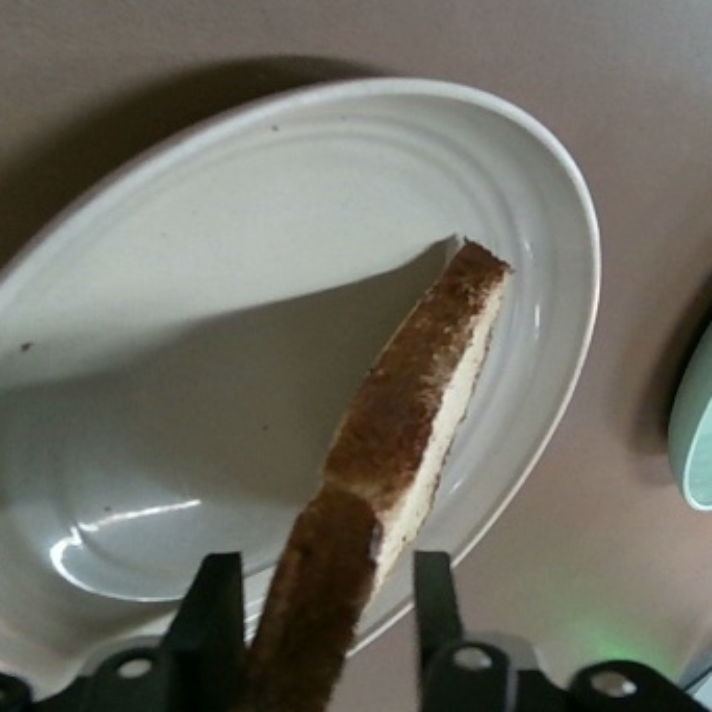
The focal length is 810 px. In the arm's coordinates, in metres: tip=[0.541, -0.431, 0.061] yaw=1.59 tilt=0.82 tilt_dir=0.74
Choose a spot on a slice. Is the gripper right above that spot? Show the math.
Slice: at (407, 400)
Spot straight below the gripper: (209, 437)
Gap right in the image ≈ 0.033 m
Gap up in the image ≈ 0.021 m
Image right, in the arm's axes = (cos(yaw), sin(yaw)) = (cos(1.59), sin(1.59)) = (-0.019, 1.000)
Image up, in the arm's axes = (-sin(yaw), cos(yaw)) = (-1.000, -0.019)
Move = gap right × image right + gap up × image up = 0.033 × (-0.019, 1.000) + 0.021 × (-1.000, -0.019) = (-0.022, 0.033) m
Goal = tip + move = (0.541, -0.431) + (-0.022, 0.033) = (0.519, -0.398) m
Length of the move = √((-0.022)² + 0.033²) = 0.040 m
Lined up (within 0.02 m)? 0.040 ≥ 0.02, so no
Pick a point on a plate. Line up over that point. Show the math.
Plate: at (188, 307)
Spot straight below the gripper: (209, 437)
Gap right in the image ≈ 0.003 m
Gap up in the image ≈ 0.037 m
Image right, in the arm's axes = (cos(yaw), sin(yaw)) = (cos(1.59), sin(1.59)) = (-0.019, 1.000)
Image up, in the arm's axes = (-sin(yaw), cos(yaw)) = (-1.000, -0.019)
Move = gap right × image right + gap up × image up = 0.003 × (-0.019, 1.000) + 0.037 × (-1.000, -0.019) = (-0.037, 0.002) m
Goal = tip + move = (0.541, -0.431) + (-0.037, 0.002) = (0.504, -0.429) m
Length of the move = √((-0.037)² + 0.002²) = 0.037 m
Lined up to begin with (within 0.02 m)? 0.037 ≥ 0.02, so no
